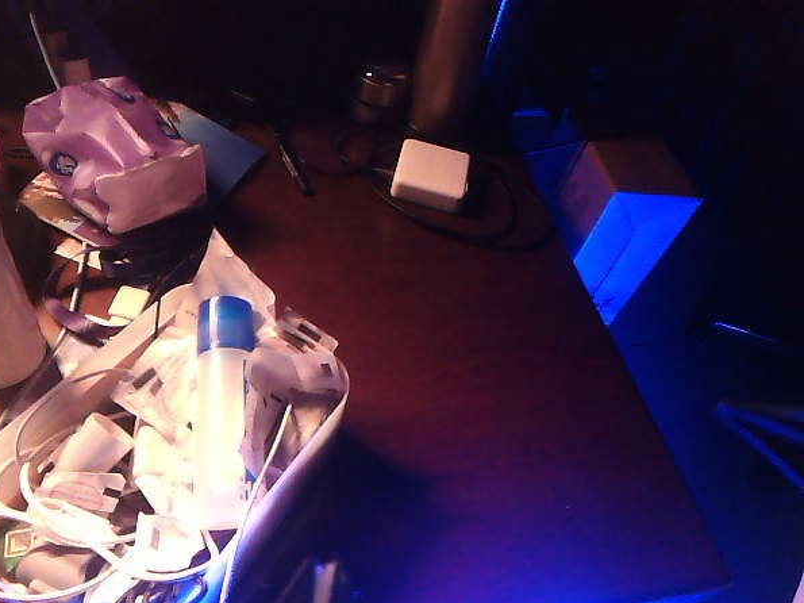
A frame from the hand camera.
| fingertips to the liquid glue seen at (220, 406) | 32 centimeters |
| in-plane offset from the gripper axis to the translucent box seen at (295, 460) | left 5 centimeters, then down 18 centimeters |
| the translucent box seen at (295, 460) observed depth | 38 centimeters |
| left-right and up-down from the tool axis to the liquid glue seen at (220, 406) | left 10 centimeters, then down 16 centimeters |
